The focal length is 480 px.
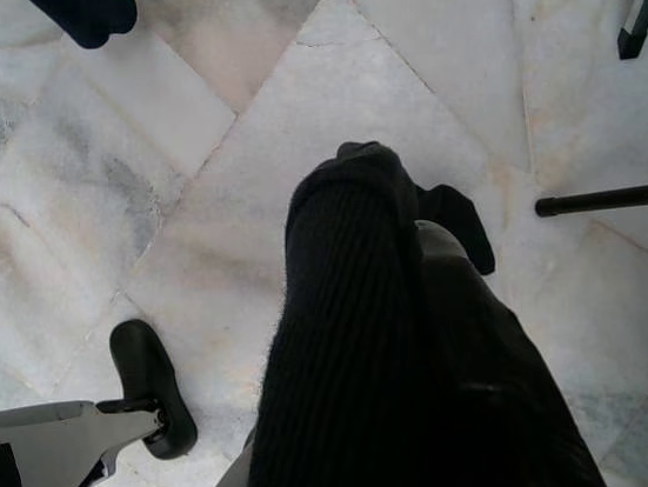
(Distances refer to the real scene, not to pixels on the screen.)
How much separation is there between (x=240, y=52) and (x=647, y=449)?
2.479 feet

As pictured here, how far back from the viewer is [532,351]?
70 millimetres

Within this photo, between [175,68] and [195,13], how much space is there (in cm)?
8.6

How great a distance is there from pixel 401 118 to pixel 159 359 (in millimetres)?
469

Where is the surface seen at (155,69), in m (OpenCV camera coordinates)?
(-0.246, -0.254, 0.681)

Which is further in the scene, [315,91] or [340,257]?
[315,91]

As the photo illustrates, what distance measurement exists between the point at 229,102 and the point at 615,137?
52.1 cm

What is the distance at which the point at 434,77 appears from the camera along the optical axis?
25.34 inches

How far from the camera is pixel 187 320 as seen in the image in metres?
0.67

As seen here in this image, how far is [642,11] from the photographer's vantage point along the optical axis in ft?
1.87

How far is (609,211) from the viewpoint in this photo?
62.3cm

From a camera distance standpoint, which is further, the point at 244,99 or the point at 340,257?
the point at 244,99

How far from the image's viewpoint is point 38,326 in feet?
2.27

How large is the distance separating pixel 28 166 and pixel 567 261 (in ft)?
2.55

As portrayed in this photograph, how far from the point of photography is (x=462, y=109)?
0.64 m

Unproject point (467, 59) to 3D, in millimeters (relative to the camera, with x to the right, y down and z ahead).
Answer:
(195, -251, 640)

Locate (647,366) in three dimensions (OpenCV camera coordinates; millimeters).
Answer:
(413, 156, 621)

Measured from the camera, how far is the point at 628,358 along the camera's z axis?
623 millimetres

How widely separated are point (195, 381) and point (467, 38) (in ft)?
1.98

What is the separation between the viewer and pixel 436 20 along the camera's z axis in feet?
2.11
